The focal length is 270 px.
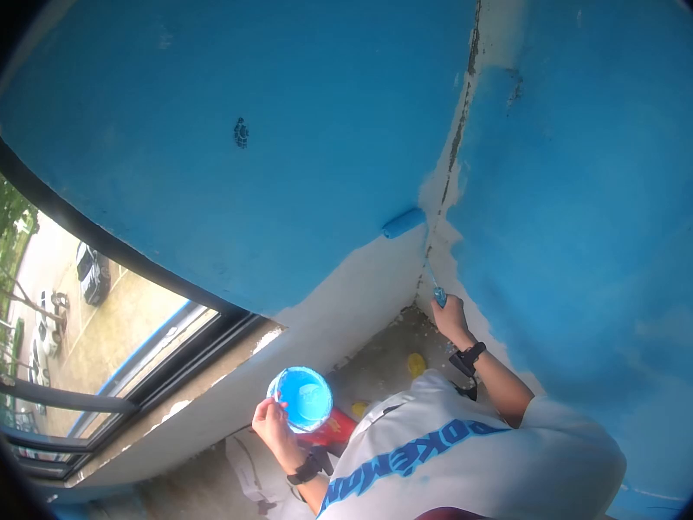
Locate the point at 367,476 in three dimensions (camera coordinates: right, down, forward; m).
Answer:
(0.021, 0.278, 0.255)

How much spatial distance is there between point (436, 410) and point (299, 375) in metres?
0.433

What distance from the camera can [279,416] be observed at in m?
0.508

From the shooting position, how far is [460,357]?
533mm

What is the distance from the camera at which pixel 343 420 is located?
1.552 metres

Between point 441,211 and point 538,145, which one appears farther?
point 441,211

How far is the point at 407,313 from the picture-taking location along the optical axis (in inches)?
71.77

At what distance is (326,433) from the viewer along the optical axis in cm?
143.6

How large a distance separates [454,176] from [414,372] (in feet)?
4.492

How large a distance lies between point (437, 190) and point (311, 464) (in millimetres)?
678

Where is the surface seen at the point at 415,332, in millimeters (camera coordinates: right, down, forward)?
(458, 494, 1710)

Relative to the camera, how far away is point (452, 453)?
22.4 cm

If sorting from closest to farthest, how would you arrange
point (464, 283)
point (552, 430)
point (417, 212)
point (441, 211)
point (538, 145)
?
point (552, 430)
point (538, 145)
point (417, 212)
point (441, 211)
point (464, 283)

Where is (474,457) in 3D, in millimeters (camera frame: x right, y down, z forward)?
(129, 211, 199)

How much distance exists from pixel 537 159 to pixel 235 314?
27.62 inches

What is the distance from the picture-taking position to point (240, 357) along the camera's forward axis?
62.0cm

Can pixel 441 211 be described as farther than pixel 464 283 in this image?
No

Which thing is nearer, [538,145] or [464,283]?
[538,145]

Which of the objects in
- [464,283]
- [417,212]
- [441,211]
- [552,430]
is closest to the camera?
[552,430]

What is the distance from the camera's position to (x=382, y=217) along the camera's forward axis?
0.514 metres

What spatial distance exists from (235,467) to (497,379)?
1982 mm

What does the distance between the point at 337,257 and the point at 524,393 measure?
47.9 centimetres

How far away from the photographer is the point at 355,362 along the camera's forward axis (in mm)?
1711
